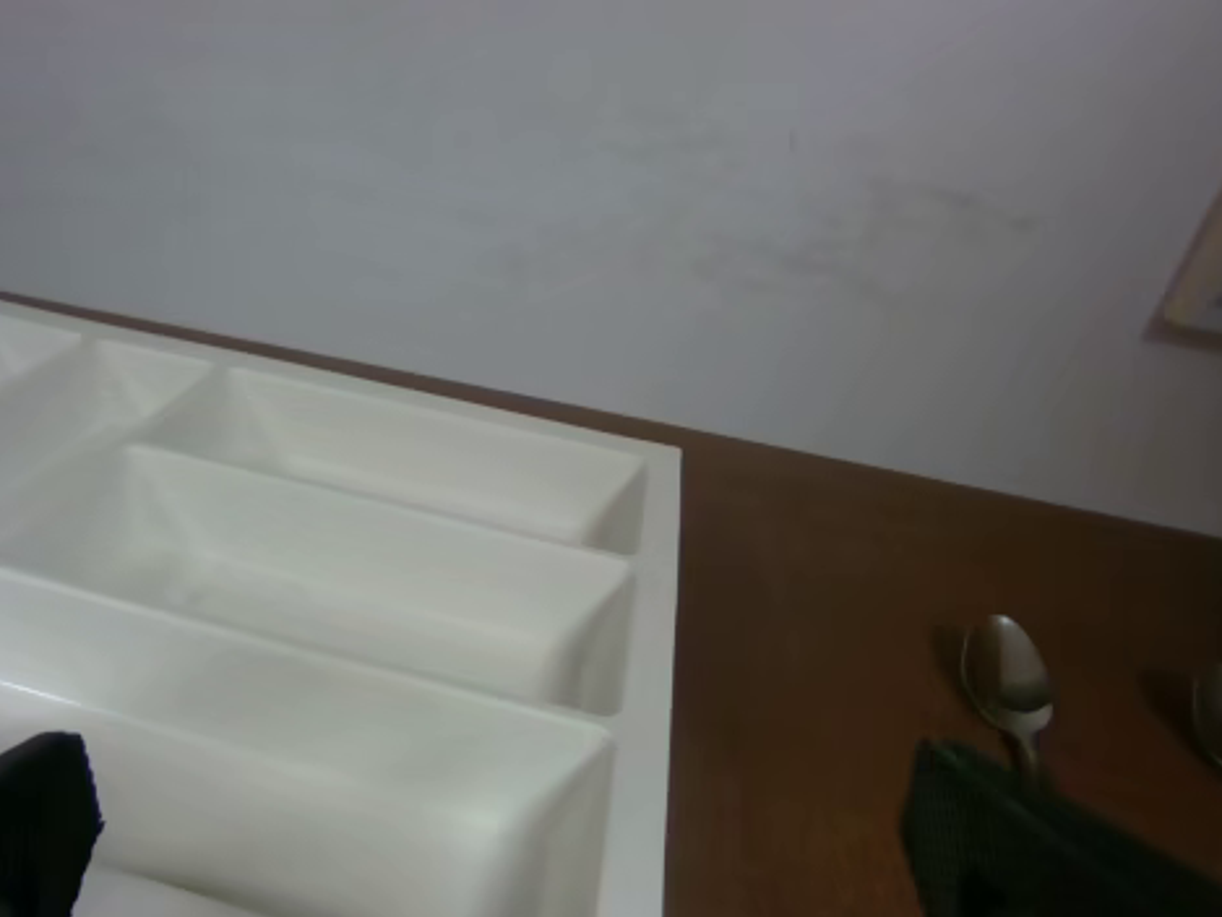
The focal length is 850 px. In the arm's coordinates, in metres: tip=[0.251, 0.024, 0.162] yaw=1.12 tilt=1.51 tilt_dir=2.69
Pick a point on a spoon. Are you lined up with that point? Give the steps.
Spoon: pixel (1004, 676)
Going straight down, the gripper lands: below the picture
Gap right in the picture ≈ 0.260 m
Gap up in the picture ≈ 0.231 m
Picture right, in the arm's axes = (cos(yaw), sin(yaw)) = (cos(1.12), sin(1.12)) = (0.436, 0.900)
Picture up, in the arm's axes = (-sin(yaw), cos(yaw)) = (-0.900, 0.436)
Move = gap right × picture right + gap up × picture up = 0.260 × (0.436, 0.900) + 0.231 × (-0.900, 0.436) = (-0.095, 0.335) m
Goal = tip + move = (0.251, 0.024) + (-0.095, 0.335) = (0.156, 0.359) m
Length of the move = √((-0.095)² + 0.335²) = 0.348 m
Lined up (within 0.02 m)? 0.348 ≥ 0.02, so no
